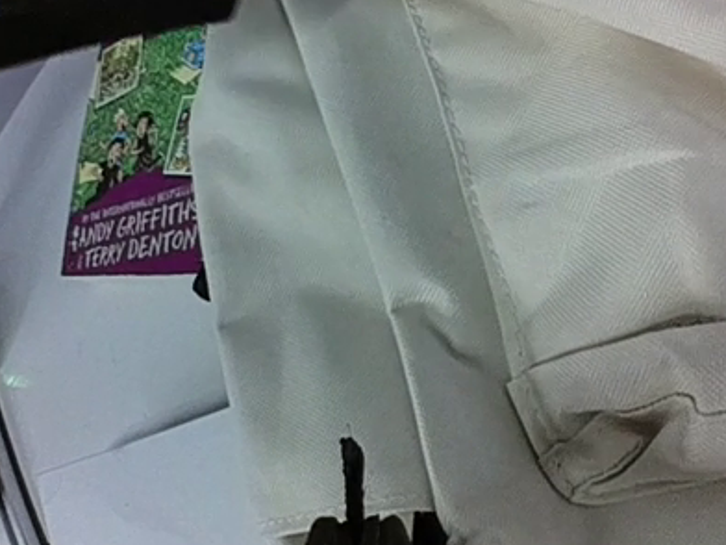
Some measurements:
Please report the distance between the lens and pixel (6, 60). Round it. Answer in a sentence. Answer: The camera is separated from pixel (6, 60) by 12 centimetres.
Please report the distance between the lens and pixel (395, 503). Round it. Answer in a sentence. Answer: The camera is separated from pixel (395, 503) by 15 centimetres.
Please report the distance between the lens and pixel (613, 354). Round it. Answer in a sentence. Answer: The camera is separated from pixel (613, 354) by 14 centimetres.
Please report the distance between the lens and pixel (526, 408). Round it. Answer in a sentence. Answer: The camera is separated from pixel (526, 408) by 15 centimetres.
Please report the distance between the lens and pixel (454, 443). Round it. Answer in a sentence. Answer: The camera is separated from pixel (454, 443) by 15 centimetres.
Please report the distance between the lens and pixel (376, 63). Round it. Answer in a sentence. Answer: The camera is separated from pixel (376, 63) by 18 centimetres.
